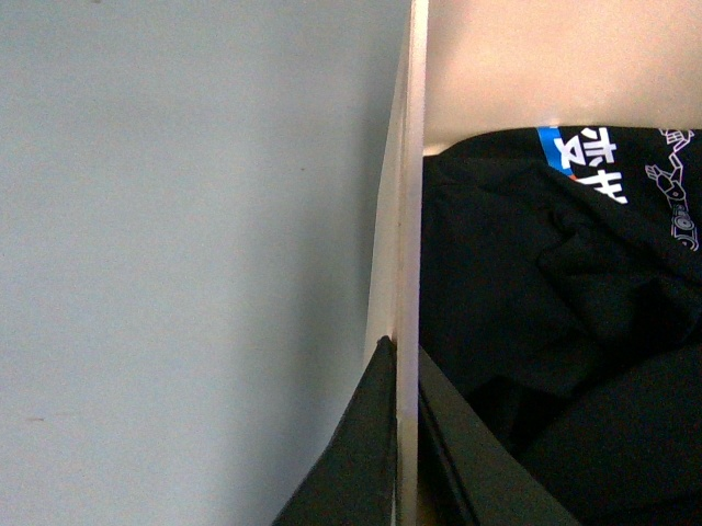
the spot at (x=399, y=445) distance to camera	7.7 cm.
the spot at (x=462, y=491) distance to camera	6.0 cm.
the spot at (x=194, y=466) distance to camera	37.8 cm.
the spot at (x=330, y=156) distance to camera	43.6 cm.
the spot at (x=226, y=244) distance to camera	42.1 cm.
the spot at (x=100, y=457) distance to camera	38.2 cm.
